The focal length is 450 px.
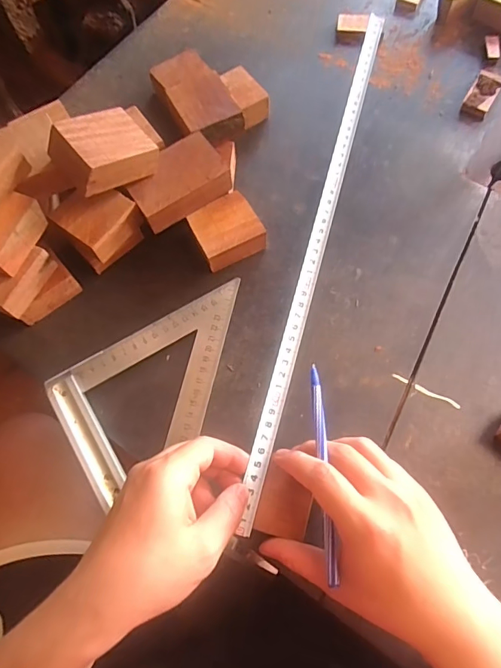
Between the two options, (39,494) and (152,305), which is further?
(39,494)

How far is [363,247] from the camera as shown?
42.6 cm

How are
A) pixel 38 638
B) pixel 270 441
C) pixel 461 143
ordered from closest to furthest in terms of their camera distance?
1. pixel 38 638
2. pixel 270 441
3. pixel 461 143

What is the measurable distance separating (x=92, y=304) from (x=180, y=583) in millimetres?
263

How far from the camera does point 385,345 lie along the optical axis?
39.0cm

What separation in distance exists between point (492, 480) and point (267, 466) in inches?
6.99

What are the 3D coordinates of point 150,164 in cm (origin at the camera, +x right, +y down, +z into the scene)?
(-8.6, -14.6, 38.5)

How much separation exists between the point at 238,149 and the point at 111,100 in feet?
0.54

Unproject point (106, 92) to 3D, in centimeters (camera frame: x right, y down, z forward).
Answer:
(-16.4, -27.6, 51.3)

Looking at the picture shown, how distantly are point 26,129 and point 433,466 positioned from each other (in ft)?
1.46

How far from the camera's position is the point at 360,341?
1.289 feet

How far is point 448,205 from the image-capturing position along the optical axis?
44.1 cm

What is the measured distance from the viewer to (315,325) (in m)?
0.40

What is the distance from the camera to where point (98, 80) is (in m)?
0.52

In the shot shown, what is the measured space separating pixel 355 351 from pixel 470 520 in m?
0.15

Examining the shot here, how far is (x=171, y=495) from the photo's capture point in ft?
0.89

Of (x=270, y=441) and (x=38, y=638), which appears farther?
(x=270, y=441)

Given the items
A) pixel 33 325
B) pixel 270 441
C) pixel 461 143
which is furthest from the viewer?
pixel 461 143

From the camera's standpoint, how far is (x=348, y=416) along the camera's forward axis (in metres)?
0.37

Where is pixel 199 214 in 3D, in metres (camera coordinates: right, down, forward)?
(-0.047, -0.111, 0.416)

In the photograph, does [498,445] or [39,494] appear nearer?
[498,445]

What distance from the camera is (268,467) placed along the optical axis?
33.2 centimetres

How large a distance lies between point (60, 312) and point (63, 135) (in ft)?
0.51
